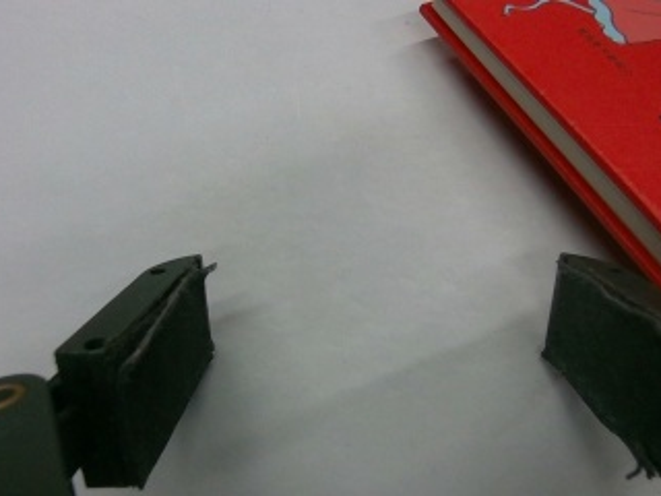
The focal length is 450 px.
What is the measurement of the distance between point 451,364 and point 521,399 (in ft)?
0.056

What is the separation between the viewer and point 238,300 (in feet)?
0.363

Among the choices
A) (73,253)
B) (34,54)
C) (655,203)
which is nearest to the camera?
(655,203)

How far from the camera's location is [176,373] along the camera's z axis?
7.6cm

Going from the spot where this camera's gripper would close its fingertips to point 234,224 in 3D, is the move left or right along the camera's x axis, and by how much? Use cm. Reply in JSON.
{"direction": "left", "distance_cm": 3.9}

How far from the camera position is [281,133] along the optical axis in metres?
0.135

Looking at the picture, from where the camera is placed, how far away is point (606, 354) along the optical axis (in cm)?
7.2

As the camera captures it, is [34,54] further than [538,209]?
Yes

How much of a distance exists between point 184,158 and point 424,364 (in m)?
0.088

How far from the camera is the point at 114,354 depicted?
0.062m

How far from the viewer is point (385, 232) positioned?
11.9 cm

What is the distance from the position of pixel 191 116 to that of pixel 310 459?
10.3 centimetres

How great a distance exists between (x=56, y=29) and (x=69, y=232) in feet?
0.275

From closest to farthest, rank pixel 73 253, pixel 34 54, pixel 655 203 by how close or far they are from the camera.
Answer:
pixel 655 203 < pixel 73 253 < pixel 34 54

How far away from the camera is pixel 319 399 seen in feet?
0.327

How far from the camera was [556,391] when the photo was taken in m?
0.099

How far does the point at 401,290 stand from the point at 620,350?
0.051 metres

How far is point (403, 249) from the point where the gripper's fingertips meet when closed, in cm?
1.0

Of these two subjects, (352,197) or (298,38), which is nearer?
(352,197)

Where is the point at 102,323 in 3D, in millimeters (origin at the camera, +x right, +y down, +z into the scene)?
(-34, 11, 68)

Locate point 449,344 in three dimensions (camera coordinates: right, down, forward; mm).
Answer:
(28, 23, 105)

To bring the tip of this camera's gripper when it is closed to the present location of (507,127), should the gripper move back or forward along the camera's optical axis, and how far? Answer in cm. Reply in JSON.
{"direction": "forward", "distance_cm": 2.2}

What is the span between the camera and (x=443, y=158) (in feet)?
0.427

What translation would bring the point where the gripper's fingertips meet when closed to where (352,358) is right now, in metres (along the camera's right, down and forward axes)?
(-0.008, 0.018, -0.009)

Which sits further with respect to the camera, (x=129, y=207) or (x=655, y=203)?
(x=129, y=207)

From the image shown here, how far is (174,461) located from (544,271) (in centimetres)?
9.8

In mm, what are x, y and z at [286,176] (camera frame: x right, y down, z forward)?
(-12, -20, 128)
